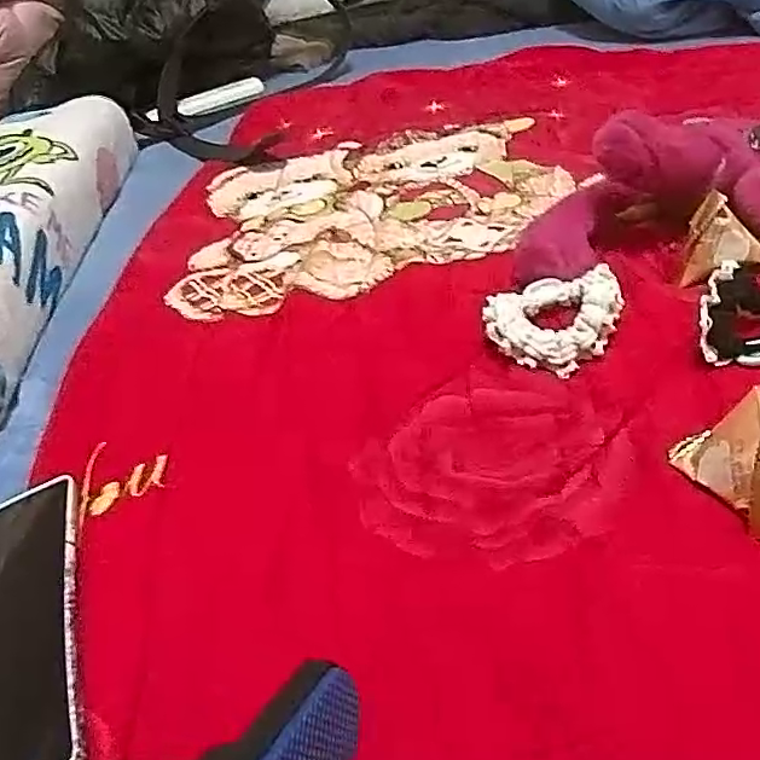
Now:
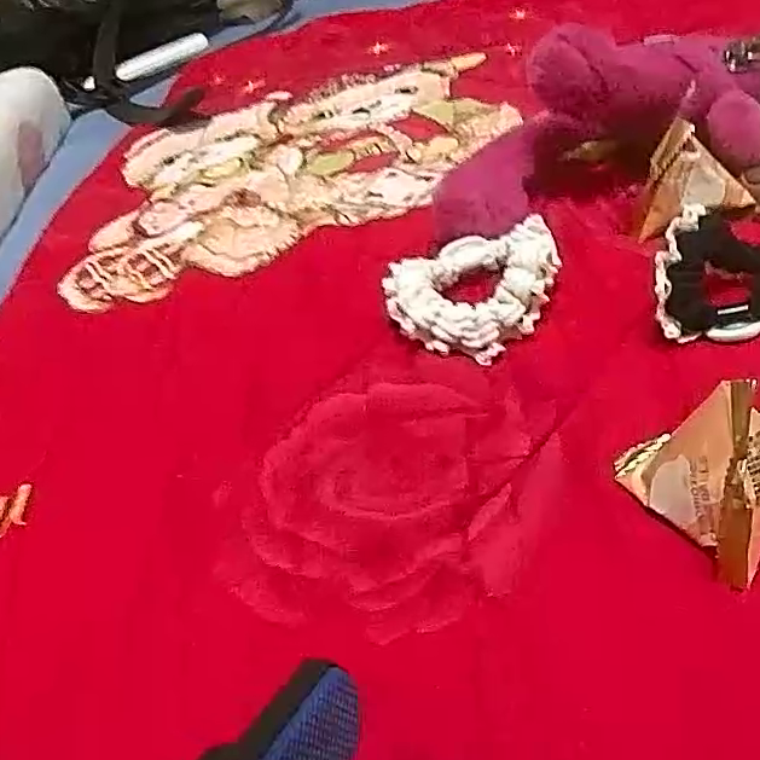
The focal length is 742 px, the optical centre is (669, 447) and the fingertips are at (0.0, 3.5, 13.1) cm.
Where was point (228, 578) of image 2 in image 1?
[370, 523]
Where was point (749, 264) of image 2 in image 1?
out of view
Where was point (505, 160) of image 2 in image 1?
[573, 218]
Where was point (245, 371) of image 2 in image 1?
[360, 375]
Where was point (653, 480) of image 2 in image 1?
[700, 462]
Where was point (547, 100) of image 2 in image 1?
[608, 171]
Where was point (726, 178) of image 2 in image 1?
[750, 239]
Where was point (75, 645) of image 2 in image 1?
[226, 577]
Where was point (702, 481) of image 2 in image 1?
[738, 458]
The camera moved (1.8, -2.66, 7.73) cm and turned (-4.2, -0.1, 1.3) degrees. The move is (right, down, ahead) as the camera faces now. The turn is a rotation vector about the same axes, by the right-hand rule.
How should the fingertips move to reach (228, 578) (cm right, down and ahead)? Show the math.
In image 1: (370, 523)
Lens distortion: too large to triangulate
Depth by eye ≈ 19.6 cm
Right of the camera ≈ -13.5 cm
Down from the camera ≈ 4.0 cm
Offset = (right, down, depth) − fingertips = (-13.5, 4.0, 19.6) − (0.0, 3.5, 13.1) = (-13.5, 0.5, 6.5) cm
Between the fingers? no
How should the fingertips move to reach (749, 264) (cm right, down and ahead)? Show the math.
In image 1: out of view, so can't triangulate
Depth by eye ≈ 26.8 cm
Right of the camera ≈ 3.0 cm
Down from the camera ≈ -6.8 cm
Offset = (right, down, depth) − fingertips = (3.0, -6.8, 26.8) − (0.0, 3.5, 13.1) = (3.0, -10.3, 13.7) cm
Between the fingers? no
